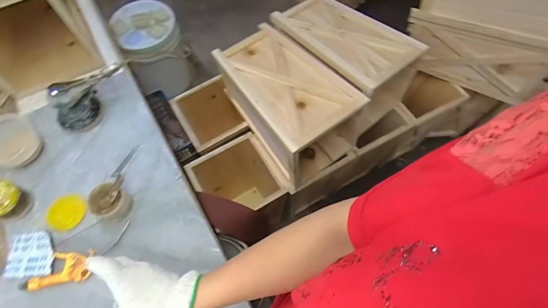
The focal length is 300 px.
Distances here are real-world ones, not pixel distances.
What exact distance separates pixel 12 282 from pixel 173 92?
1.08 meters

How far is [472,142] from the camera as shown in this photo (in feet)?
0.72

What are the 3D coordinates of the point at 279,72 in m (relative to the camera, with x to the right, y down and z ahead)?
(0.016, -0.234, 0.870)

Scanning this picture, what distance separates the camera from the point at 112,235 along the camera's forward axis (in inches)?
26.80

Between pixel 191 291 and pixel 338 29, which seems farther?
pixel 338 29

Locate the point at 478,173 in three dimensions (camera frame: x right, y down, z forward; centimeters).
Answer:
(13.1, 1.2, 19.5)

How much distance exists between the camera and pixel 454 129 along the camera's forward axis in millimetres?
1376

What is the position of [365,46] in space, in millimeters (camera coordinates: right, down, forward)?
(265, -311, 879)

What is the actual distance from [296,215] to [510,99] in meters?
0.90

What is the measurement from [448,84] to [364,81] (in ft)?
1.65

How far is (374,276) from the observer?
0.645 ft

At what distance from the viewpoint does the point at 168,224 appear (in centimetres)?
68.8

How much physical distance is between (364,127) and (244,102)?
0.40 m

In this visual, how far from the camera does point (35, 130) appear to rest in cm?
77.8

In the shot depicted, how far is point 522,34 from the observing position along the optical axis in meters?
0.88

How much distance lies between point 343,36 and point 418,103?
511 mm

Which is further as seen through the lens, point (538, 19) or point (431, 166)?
point (538, 19)

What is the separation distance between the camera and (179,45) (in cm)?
147.4

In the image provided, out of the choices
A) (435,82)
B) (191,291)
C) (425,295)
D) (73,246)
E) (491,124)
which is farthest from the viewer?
(435,82)

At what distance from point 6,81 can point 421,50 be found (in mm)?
1126

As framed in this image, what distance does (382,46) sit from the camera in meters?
0.88

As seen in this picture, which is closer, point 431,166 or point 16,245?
point 431,166

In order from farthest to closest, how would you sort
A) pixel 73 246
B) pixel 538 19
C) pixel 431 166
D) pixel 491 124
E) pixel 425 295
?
pixel 538 19 → pixel 73 246 → pixel 431 166 → pixel 491 124 → pixel 425 295
